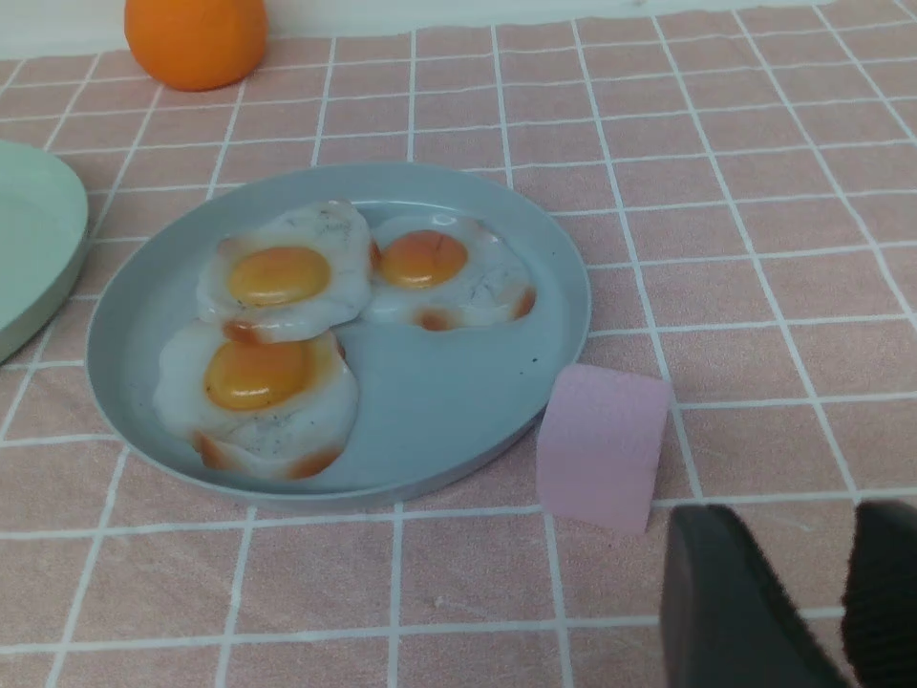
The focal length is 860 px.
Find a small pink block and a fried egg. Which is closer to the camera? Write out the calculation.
Small pink block: at (607, 407), depth: about 25.4 cm
Fried egg: at (256, 399), depth: about 30.4 cm
Comparison: 25.4 < 30.4
Closer: small pink block
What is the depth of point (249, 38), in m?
0.479
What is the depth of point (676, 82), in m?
0.466
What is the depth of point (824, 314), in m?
0.329
